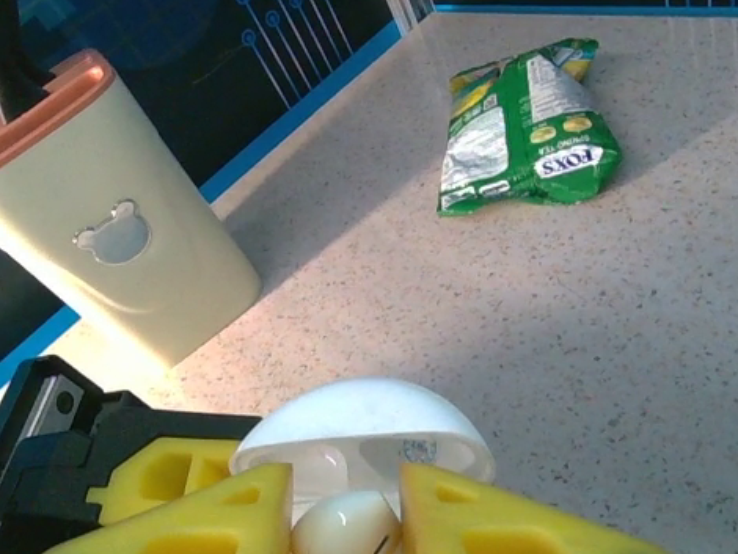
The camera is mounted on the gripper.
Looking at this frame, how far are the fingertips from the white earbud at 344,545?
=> 0.8 cm.
